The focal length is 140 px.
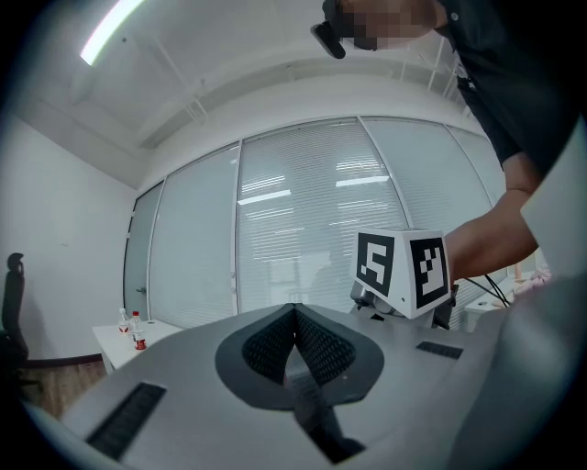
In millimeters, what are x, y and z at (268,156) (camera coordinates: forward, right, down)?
(1012, -206, -647)

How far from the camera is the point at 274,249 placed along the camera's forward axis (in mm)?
821

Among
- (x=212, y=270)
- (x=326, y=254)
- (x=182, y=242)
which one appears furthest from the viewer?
(x=182, y=242)

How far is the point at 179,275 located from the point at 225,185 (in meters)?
0.82

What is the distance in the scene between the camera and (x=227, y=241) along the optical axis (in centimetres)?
88.5

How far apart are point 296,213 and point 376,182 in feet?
1.84

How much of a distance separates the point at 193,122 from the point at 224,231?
85.31 inches

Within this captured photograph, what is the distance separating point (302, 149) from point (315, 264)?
0.86m

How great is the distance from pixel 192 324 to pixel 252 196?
41.35 inches

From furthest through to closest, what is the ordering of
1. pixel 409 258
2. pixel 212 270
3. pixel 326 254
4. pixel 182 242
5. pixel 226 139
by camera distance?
pixel 226 139 → pixel 182 242 → pixel 212 270 → pixel 326 254 → pixel 409 258

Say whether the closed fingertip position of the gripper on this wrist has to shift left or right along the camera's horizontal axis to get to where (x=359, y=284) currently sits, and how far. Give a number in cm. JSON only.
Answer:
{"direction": "right", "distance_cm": 6.5}

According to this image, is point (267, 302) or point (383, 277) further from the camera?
point (267, 302)

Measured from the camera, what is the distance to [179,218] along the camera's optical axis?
1046 mm

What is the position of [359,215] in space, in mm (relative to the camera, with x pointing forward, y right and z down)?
(765, 388, -128)

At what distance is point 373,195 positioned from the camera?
0.78 metres

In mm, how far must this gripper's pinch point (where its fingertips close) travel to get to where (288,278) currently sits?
683

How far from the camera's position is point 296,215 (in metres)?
0.84

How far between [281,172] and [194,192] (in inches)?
32.52

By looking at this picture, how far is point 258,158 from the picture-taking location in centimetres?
102.9

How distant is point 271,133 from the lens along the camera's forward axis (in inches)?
42.58

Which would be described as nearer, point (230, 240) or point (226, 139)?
point (230, 240)

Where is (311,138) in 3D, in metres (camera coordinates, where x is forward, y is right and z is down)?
(0.982, 0.141, -0.803)

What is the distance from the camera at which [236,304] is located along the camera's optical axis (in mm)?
755

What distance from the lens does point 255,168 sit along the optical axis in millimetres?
1005

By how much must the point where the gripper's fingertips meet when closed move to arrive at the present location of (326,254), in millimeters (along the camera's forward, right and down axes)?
(646, 170, 45)

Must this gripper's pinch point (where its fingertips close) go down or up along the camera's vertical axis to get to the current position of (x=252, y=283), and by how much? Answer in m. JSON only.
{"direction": "down", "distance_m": 0.226}
